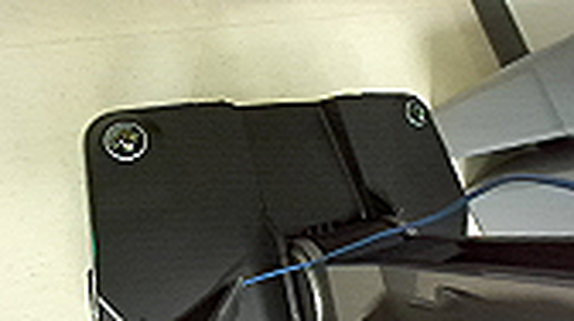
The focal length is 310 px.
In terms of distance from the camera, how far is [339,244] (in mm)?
388

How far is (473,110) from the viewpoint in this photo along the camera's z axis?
0.891 m

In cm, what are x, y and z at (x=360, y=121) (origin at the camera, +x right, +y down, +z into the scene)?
(13.8, -7.4, 57.9)

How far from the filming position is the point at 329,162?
56.3 centimetres

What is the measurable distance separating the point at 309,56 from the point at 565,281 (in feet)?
2.822

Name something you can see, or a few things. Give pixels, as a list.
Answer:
- thin blue cable (360,244)

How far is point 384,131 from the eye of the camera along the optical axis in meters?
0.592

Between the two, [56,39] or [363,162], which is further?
[56,39]

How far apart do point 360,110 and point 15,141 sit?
27.17 inches

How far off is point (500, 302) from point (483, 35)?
1409 mm

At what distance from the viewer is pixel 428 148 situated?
62.3 cm

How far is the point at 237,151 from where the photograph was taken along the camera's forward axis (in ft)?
1.539

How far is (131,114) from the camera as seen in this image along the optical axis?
0.436 metres

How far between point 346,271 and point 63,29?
0.807 meters

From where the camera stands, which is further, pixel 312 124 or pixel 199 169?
pixel 312 124

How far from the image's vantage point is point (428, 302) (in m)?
0.242

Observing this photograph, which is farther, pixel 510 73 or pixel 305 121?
pixel 510 73

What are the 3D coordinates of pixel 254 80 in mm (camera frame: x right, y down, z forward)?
(-89, -223, 859)
